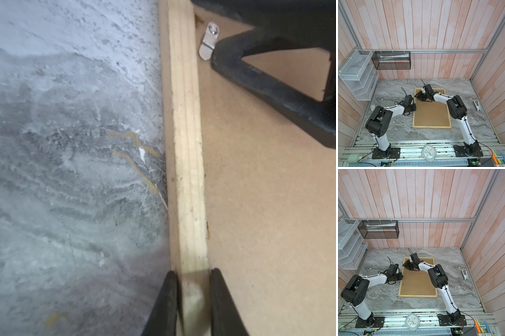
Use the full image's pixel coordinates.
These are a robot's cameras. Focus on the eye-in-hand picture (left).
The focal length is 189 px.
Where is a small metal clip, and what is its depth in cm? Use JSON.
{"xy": [209, 40], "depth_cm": 10.7}
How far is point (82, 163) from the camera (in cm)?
9.1
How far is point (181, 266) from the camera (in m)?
0.083
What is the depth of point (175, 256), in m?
0.091
